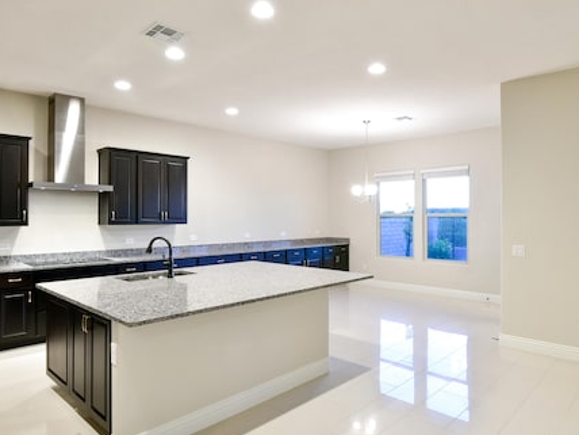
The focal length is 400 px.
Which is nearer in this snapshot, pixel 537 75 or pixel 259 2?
pixel 259 2

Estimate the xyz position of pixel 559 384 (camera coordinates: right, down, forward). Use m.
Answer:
(2.29, 1.41, 3.28)

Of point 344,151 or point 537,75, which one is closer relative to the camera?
point 537,75

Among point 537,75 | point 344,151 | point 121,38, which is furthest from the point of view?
point 344,151

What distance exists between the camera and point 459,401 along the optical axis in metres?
2.99

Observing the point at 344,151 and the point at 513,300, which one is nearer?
the point at 513,300

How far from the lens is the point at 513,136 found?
13.7 ft

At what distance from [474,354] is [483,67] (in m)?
2.88

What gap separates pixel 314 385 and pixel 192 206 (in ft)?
12.5

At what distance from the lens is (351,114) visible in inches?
219

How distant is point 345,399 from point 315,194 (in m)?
5.71

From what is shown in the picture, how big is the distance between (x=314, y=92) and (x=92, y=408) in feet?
12.1

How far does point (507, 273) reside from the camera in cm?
425

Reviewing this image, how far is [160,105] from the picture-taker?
17.1ft

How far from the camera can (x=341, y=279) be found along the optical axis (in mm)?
3263

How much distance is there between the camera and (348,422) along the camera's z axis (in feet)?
8.92

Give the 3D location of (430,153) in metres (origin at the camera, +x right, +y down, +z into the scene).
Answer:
(2.57, -1.15, 7.06)

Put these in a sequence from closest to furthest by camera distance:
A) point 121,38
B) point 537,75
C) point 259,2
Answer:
1. point 259,2
2. point 121,38
3. point 537,75

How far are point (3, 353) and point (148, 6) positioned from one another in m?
3.73

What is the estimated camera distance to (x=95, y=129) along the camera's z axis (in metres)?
5.32

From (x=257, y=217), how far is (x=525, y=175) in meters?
4.45

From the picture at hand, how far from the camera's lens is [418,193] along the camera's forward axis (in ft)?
23.7

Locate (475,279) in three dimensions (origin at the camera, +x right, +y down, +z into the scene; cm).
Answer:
(311, 103, 650)
